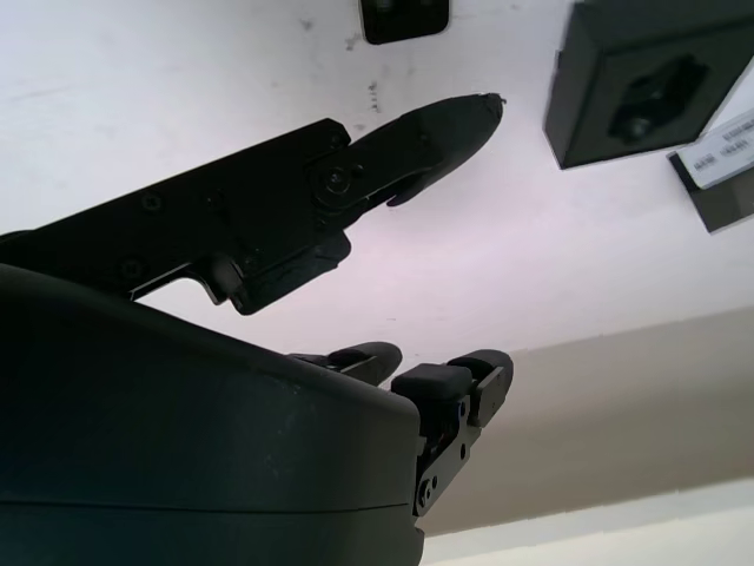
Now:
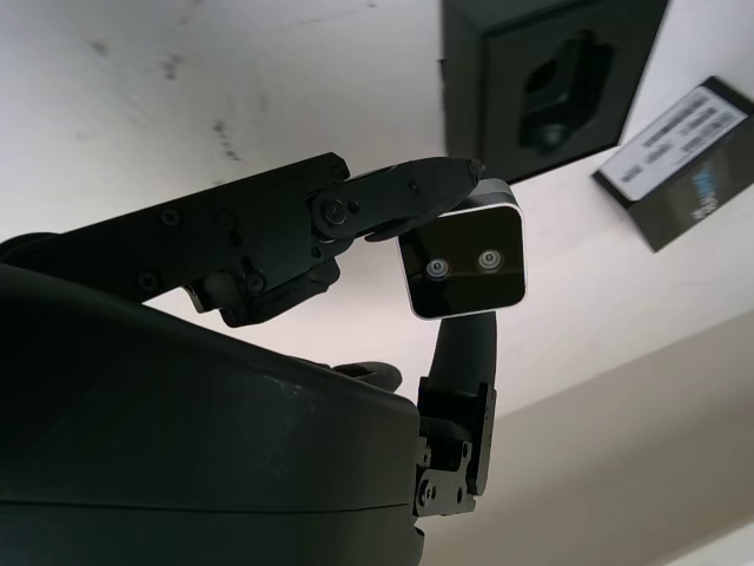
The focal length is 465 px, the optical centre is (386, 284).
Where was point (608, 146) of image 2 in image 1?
[685, 142]
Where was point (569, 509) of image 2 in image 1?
[575, 440]
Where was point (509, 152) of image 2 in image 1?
[599, 138]
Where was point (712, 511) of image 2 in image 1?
[704, 466]
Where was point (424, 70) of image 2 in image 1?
[544, 58]
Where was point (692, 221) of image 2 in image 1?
[751, 209]
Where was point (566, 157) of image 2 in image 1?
[645, 146]
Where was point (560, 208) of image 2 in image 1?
[631, 181]
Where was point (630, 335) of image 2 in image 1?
[670, 301]
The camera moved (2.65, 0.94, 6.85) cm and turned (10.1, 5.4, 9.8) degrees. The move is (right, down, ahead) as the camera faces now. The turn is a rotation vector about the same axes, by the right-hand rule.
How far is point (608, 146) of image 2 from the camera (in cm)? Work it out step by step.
In image 1: (685, 142)
Lens distortion: small
Without the rotation = (685, 142) rotated by (-10.1, -5.4, -9.8) degrees = (597, 192)
Shift in y = 192 - 146 = 46 px
Pixels from centre = 192 - 284 = -92 px
Depth = (focal length * move down - pixels from centre * move ahead) / shift = (465 * 0.94 - (-92) * 6.85) / 46 = (437.1 - (-630.2)) / 46 = 1067.3 / 46 = 23.2 cm
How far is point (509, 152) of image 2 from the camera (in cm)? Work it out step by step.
In image 1: (599, 138)
Lens distortion: small
Without the rotation = (599, 138) rotated by (-10.1, -5.4, -9.8) degrees = (522, 200)
Shift in y = 200 - 152 = 48 px
Pixels from centre = 200 - 284 = -84 px
Depth = (focal length * move down - pixels from centre * move ahead) / shift = (465 * 0.94 - (-84) * 6.85) / 48 = (437.1 - (-575.4)) / 48 = 1012.5 / 48 = 21.1 cm
